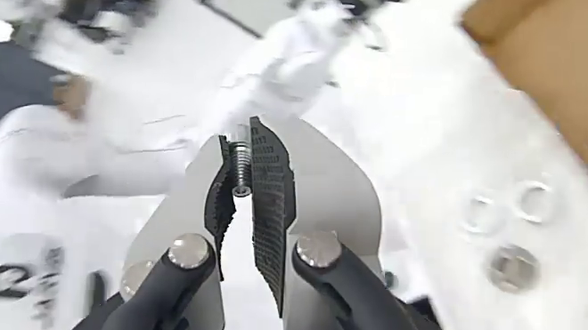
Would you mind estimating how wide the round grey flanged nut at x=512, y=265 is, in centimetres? 5.6
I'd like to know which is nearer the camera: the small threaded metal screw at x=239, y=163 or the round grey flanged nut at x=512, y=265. small threaded metal screw
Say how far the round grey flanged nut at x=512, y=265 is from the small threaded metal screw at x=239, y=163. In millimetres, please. 480
